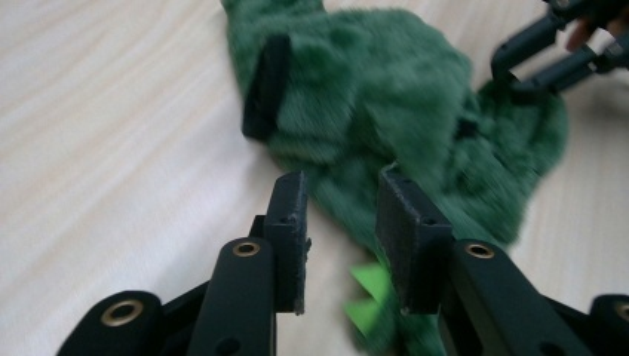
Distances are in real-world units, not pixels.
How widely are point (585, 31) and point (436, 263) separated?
0.249 metres

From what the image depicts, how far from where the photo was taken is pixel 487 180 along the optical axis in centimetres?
18.2

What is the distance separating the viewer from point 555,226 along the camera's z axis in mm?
205

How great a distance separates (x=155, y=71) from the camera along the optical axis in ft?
0.670

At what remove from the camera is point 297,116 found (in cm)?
16.6

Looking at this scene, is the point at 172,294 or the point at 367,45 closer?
the point at 172,294

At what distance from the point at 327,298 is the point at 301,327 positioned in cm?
1.8

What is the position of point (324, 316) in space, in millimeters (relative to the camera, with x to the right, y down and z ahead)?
(5, 67, 155)

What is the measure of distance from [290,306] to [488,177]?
0.151 metres

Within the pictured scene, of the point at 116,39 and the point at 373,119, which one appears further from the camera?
the point at 116,39

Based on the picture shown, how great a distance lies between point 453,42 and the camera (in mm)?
275

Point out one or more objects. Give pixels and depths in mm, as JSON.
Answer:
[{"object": "garment", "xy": [386, 111], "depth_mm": 161}]

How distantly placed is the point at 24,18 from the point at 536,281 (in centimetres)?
35.4

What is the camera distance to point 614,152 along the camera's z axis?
247 millimetres

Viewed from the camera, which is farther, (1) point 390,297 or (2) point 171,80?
(2) point 171,80

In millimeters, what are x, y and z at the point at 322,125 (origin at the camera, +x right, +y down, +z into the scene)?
(4, -27, 166)

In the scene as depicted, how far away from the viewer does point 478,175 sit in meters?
0.182

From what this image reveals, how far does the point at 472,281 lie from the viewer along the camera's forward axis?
0.061 m
